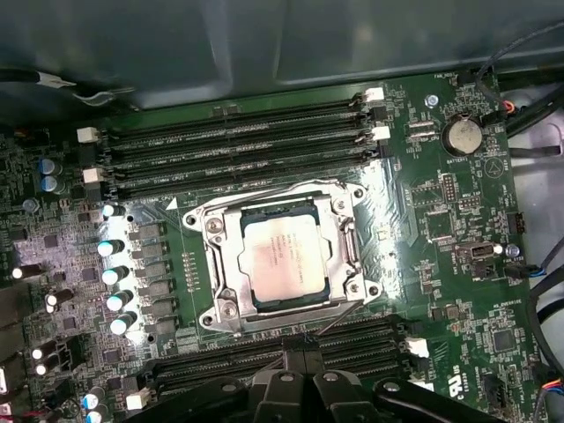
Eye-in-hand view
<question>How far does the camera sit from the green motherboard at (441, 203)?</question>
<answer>About 203 millimeters.</answer>
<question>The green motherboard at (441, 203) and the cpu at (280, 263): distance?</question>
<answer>About 100 millimeters.</answer>
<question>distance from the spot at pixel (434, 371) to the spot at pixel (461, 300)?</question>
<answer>About 44 millimeters.</answer>
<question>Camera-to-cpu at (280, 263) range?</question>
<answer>About 187 millimeters.</answer>
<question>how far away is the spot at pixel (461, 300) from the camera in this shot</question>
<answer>About 204 millimeters.</answer>
